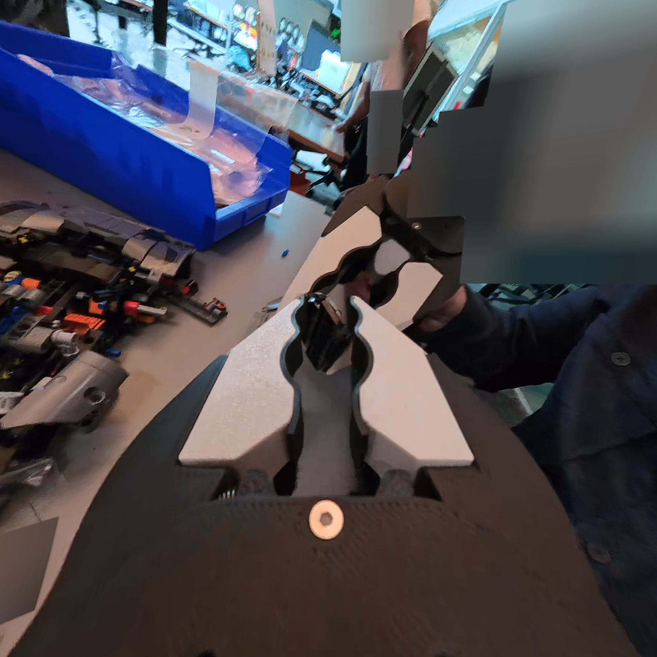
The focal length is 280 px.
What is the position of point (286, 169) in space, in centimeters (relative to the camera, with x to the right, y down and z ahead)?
(-6.4, -24.3, 42.2)

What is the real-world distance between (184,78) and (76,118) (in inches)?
8.37

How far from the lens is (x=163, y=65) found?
0.386 m

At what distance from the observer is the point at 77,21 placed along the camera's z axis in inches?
77.33

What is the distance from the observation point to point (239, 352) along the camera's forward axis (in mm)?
95

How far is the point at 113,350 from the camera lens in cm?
19.4

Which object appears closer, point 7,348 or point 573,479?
point 7,348

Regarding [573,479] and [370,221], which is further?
[573,479]

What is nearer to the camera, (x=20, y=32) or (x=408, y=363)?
(x=408, y=363)

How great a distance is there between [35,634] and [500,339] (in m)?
0.426

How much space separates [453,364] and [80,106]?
495 mm

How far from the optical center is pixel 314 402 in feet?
0.793

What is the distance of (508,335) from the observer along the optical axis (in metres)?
0.374

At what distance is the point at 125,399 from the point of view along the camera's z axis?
0.599ft

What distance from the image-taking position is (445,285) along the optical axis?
0.184 m

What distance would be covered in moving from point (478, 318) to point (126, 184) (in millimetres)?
420

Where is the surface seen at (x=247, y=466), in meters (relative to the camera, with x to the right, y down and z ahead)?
(-0.018, 0.032, 0.063)
